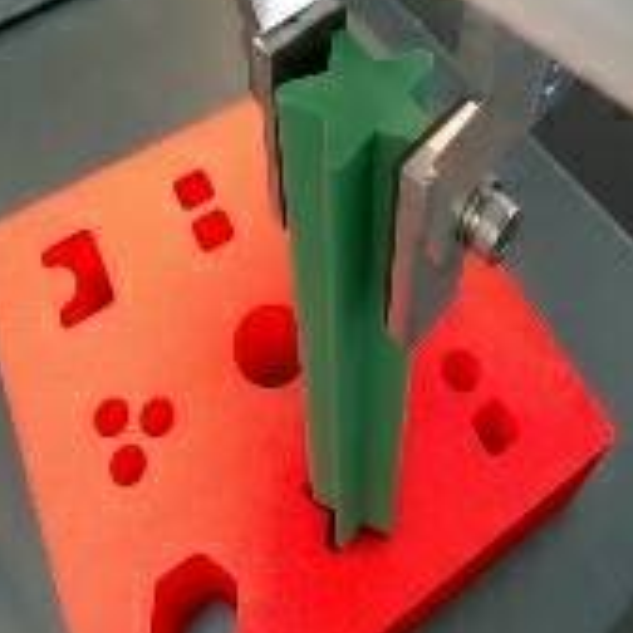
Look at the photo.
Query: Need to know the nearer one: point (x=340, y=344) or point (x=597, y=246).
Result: Point (x=340, y=344).
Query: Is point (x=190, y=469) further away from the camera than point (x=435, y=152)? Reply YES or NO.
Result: YES.
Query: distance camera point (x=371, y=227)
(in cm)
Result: Roughly 13.8 centimeters.
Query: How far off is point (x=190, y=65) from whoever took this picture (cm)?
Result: Roughly 44.0 centimeters.
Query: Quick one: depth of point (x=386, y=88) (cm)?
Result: Roughly 13.1 centimeters.
